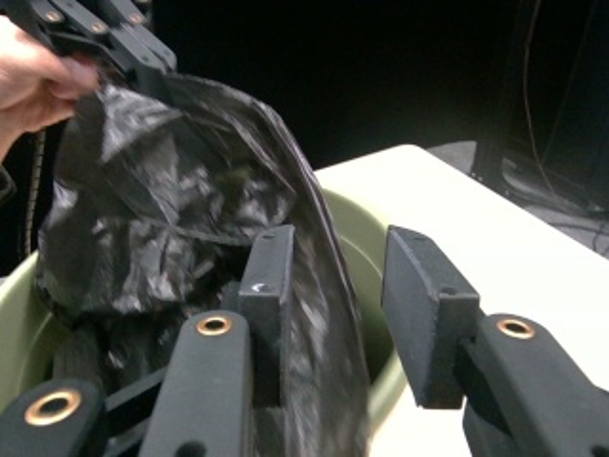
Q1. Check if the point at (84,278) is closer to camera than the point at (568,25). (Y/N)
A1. Y

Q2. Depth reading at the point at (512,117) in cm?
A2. 158 centimetres

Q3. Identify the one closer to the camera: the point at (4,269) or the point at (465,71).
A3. the point at (4,269)

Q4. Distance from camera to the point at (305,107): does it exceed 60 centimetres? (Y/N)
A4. Y

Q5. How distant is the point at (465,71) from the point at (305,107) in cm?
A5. 64 centimetres

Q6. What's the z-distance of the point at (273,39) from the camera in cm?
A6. 119 centimetres

